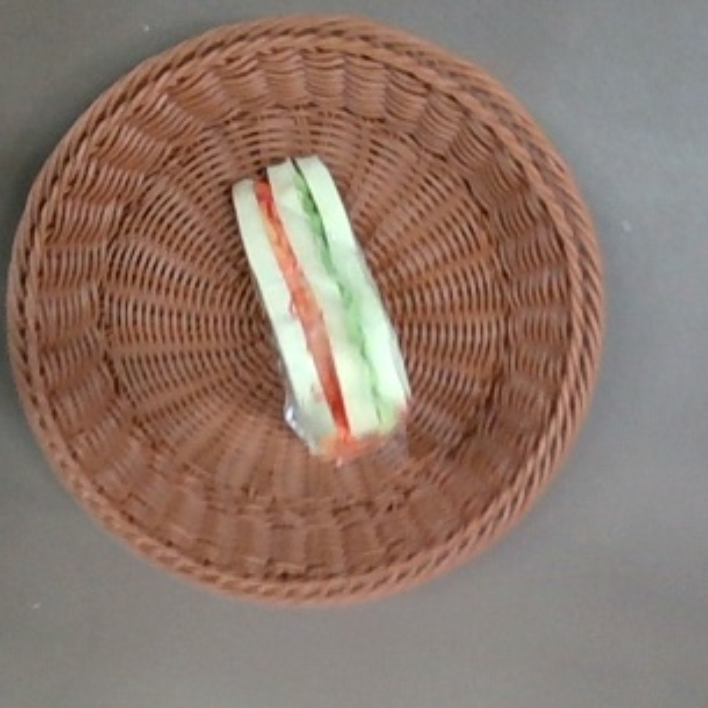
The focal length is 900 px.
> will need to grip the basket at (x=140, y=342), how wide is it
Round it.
29 cm
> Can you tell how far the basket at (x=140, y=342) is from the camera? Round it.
49 cm
